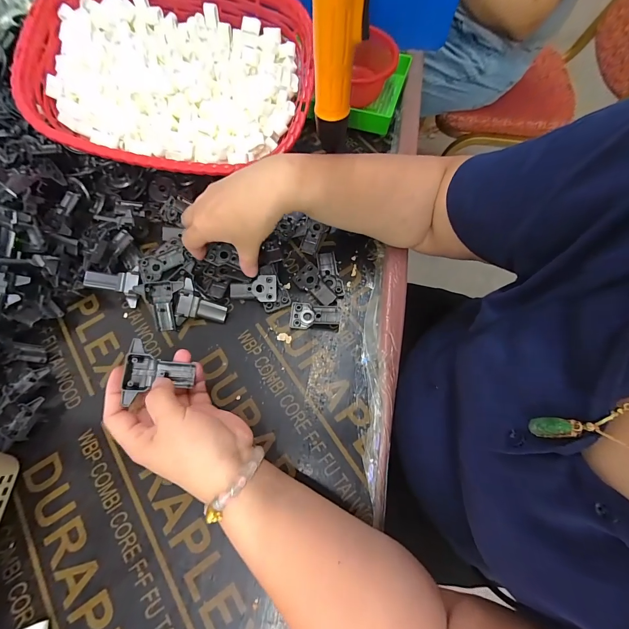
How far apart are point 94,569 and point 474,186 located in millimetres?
520

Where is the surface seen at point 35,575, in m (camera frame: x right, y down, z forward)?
(-0.260, 0.244, 0.293)

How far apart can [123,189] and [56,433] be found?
0.324 metres

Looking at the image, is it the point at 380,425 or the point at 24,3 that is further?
the point at 24,3

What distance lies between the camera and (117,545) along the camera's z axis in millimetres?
301

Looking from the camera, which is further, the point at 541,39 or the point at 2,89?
the point at 541,39

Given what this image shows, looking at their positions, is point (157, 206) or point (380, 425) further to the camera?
point (157, 206)

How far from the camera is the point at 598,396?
0.583ft

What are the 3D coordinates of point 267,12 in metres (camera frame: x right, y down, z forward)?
(-0.062, -0.398, 0.413)

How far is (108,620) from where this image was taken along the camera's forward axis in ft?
0.917

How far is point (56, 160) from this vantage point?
43.1cm

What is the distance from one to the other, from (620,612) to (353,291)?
0.318 meters

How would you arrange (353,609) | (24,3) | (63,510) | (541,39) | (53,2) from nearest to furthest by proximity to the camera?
(353,609) → (63,510) → (53,2) → (24,3) → (541,39)

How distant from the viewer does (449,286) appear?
589mm

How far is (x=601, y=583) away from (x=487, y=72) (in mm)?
1012

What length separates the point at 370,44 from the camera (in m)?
0.476

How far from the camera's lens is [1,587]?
11.42 inches

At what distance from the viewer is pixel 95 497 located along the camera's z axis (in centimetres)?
31.8

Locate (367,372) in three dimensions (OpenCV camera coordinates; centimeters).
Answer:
(6.1, 6.7, 36.2)

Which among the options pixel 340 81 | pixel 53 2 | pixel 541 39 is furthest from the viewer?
pixel 541 39

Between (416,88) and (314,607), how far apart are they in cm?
68.2

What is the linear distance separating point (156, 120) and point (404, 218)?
1.077ft

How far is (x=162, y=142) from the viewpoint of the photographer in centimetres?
38.7
